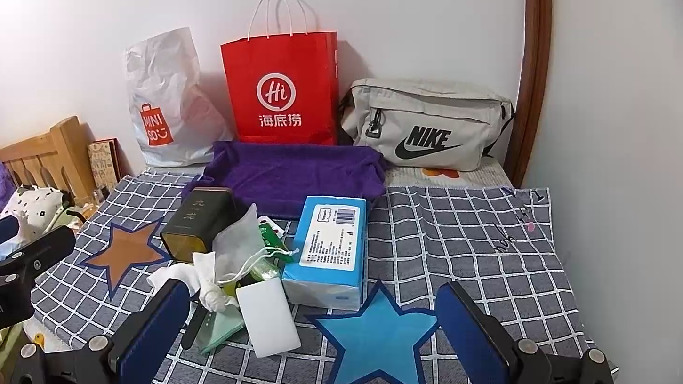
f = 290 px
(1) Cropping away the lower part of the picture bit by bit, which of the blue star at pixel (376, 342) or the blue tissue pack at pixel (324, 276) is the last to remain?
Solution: the blue tissue pack
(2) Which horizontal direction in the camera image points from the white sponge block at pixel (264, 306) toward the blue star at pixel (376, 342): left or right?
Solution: right
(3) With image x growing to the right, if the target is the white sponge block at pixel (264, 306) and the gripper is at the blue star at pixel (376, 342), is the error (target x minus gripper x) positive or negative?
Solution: negative
